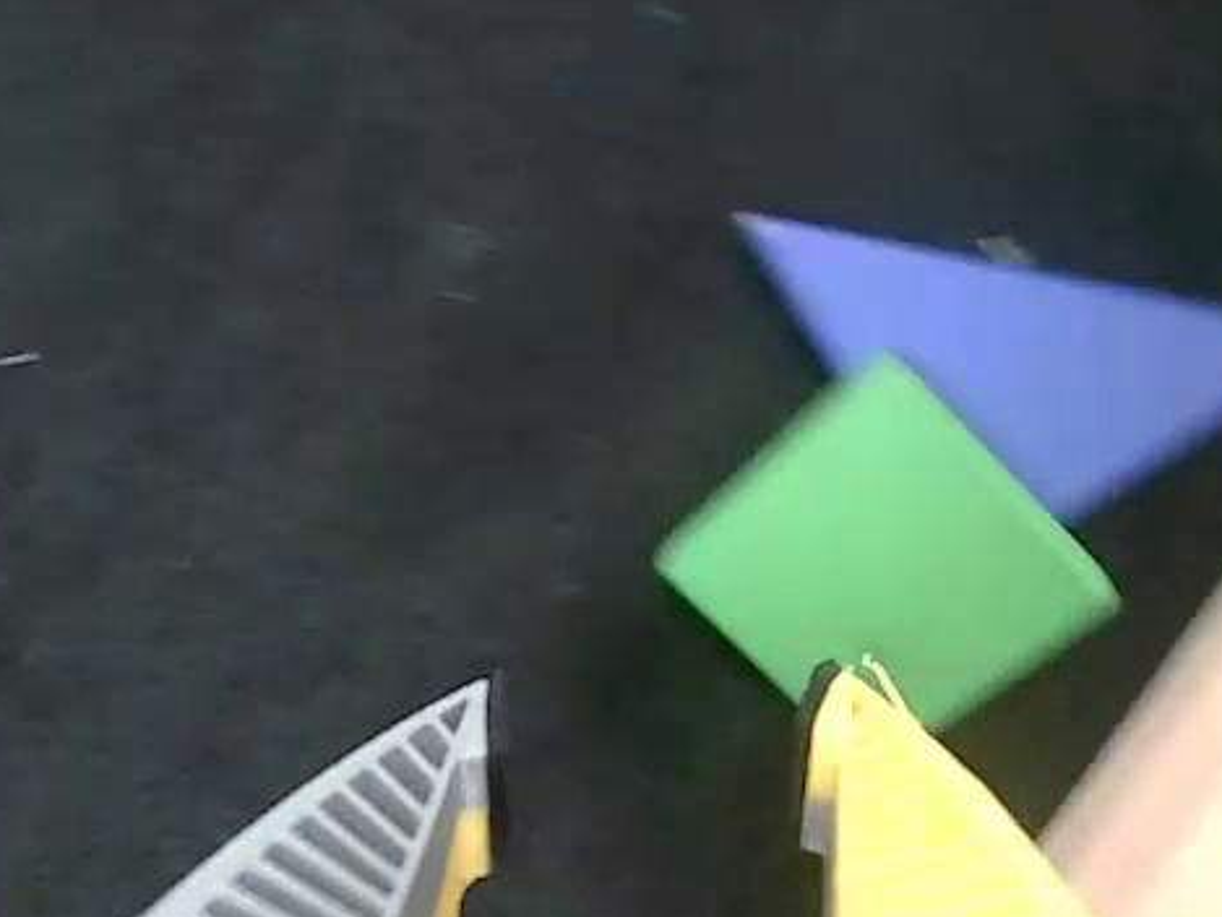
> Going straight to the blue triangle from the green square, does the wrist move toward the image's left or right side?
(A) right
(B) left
(A)
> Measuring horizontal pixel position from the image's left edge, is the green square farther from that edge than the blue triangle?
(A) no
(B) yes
(A)
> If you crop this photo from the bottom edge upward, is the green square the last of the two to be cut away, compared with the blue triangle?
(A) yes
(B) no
(B)
